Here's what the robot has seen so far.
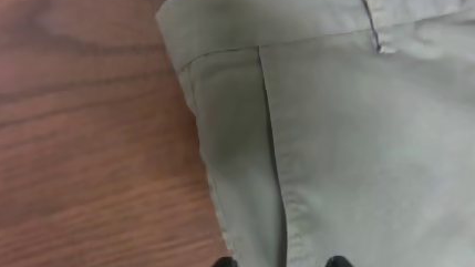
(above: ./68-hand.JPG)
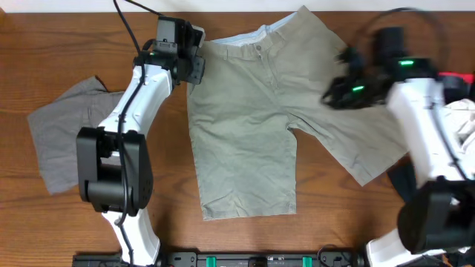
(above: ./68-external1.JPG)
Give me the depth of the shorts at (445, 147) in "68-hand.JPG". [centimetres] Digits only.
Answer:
18.3
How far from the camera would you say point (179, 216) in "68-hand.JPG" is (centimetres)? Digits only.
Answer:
20.3
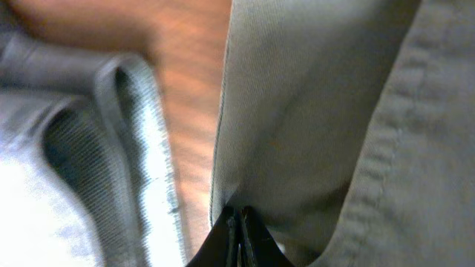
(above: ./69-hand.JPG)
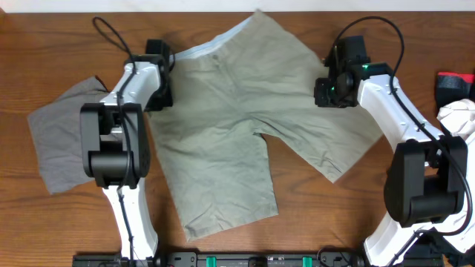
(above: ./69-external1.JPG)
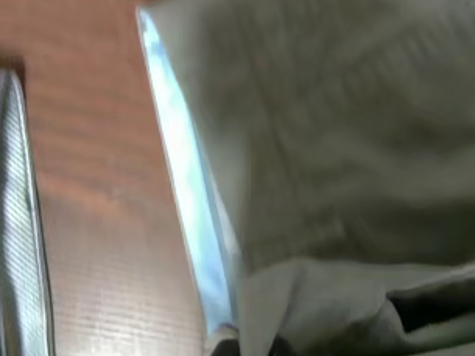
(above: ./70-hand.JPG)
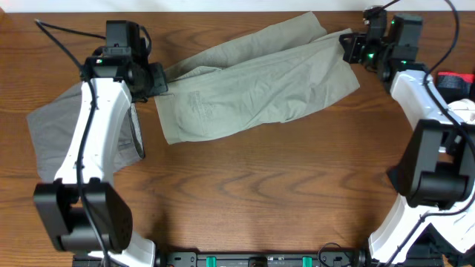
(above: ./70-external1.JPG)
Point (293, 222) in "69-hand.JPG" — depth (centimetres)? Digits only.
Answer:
8.7
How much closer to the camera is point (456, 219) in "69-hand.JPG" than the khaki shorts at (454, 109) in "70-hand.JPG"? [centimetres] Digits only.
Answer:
18.5
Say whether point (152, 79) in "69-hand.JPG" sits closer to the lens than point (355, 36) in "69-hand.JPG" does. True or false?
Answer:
false
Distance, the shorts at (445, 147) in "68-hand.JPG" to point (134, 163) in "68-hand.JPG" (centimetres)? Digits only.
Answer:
17.3
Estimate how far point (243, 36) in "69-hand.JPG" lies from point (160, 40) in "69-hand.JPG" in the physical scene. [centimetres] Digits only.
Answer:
3.0
